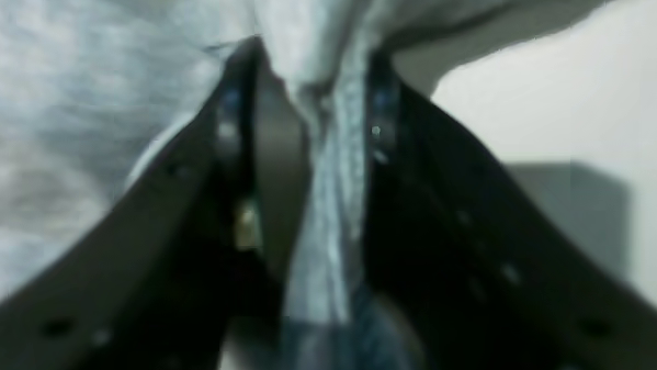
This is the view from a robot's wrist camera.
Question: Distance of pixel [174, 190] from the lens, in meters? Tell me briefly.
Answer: The camera is 0.081 m from pixel [174, 190].

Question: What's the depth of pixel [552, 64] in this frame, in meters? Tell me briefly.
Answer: It's roughly 0.112 m from the lens.

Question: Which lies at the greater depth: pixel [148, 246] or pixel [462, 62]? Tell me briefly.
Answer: Pixel [462, 62], by depth.

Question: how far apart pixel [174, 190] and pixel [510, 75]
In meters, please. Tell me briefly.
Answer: Just about 0.068 m.

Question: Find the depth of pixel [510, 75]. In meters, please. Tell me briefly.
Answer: That's 0.114 m.

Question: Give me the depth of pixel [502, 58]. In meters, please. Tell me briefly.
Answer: Somewhere near 0.113 m.

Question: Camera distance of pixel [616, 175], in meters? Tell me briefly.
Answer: Around 0.113 m.

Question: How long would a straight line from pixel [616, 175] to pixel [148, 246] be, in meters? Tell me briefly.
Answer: Close to 0.087 m.

